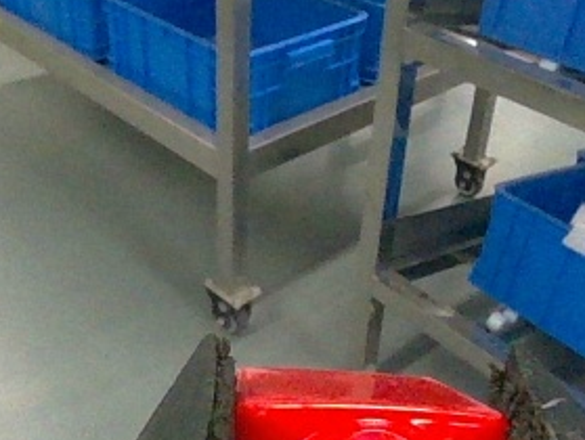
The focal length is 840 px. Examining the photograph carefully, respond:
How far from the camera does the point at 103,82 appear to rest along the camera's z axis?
1.630 metres

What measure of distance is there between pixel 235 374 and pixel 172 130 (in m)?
1.431

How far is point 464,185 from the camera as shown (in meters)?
2.070

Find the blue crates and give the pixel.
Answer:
(206, 34)

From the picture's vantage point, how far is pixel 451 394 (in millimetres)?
97

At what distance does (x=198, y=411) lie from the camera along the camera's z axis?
8.5 cm

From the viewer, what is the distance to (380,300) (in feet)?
4.399

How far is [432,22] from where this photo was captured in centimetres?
119.1

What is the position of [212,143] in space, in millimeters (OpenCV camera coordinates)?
(-139, -131, 1441)

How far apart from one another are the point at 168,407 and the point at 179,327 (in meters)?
1.568

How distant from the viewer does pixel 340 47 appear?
60.23 inches

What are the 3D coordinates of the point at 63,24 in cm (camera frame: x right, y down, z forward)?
(-48.2, -41.2, 174.6)

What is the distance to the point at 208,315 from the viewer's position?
65.42 inches
